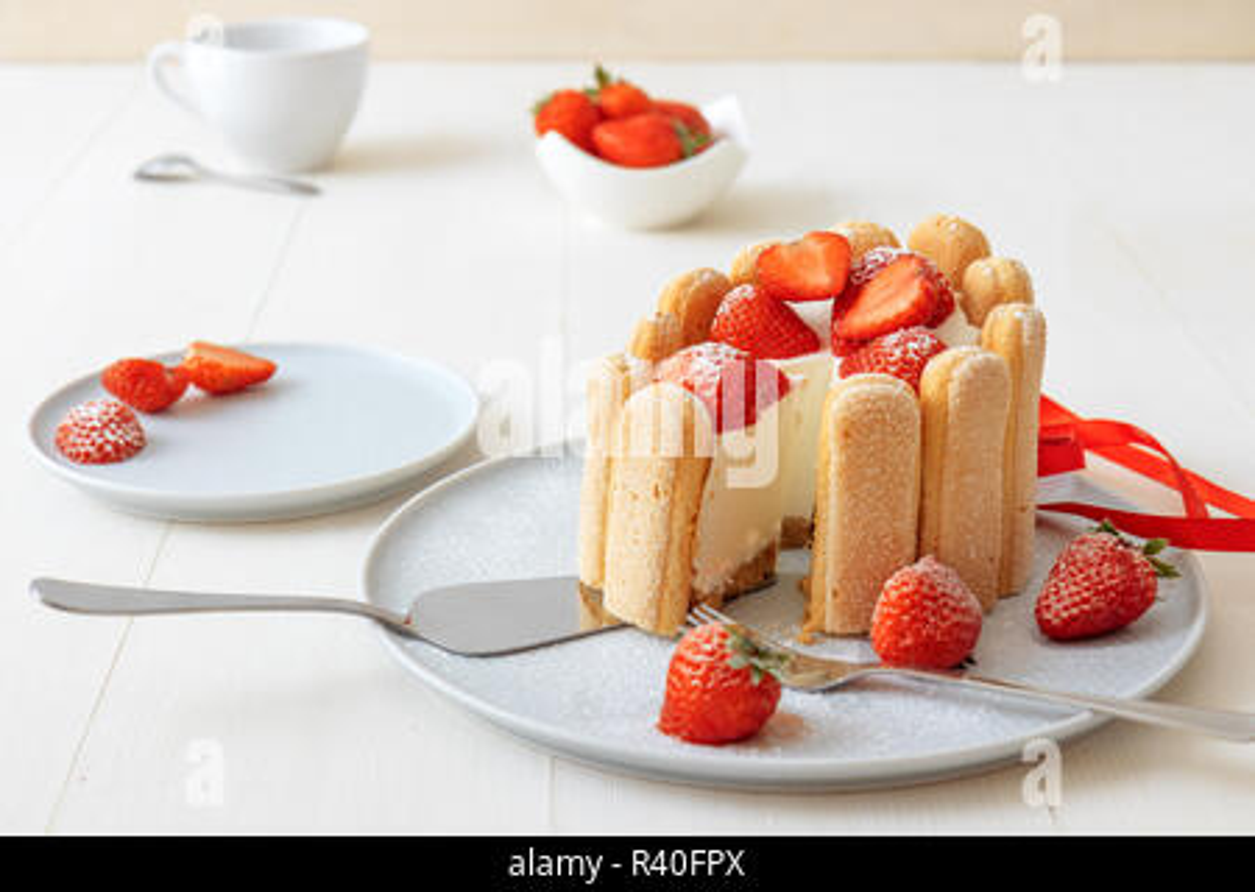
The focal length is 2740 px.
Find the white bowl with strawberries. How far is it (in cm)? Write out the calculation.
Position in the image: (640, 151)
Opposite edges: (536, 140), (743, 165)
Size in the image = √((743 − 536)² + (165 − 140)²) = 209 px
Actual size ≈ 10.5 cm
Depth = focal length × actual size / size in the image = 2740 × 10.5 / 209 = 137.7 cm
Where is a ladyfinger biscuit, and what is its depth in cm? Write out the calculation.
Position in the image: (1022, 433)
Opposite edges: (1019, 305), (1019, 589)
Size in the image = 589 − 305 = 284 px
Actual size ≈ 9.6 cm
Depth = focal length × actual size / size in the image = 2740 × 9.6 / 284 = 92.6 cm
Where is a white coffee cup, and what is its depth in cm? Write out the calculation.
Position in the image: (269, 87)
Opposite edges: (149, 76), (361, 96)
Size in the image = √((361 − 149)² + (96 − 76)²) = 213 px
Actual size ≈ 11.5 cm
Depth = focal length × actual size / size in the image = 2740 × 11.5 / 213 = 147.9 cm
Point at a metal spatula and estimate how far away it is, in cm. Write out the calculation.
Position in the image: (428, 611)
Opposite edges: (32, 589), (612, 623)
Size in the image = √((612 − 32)² + (623 − 589)²) = 581 px
Actual size ≈ 19.0 cm
Depth = focal length × actual size / size in the image = 2740 × 19.0 / 581 = 89.6 cm
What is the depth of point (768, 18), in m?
1.811
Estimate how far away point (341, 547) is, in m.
0.991
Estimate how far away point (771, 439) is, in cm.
91.7
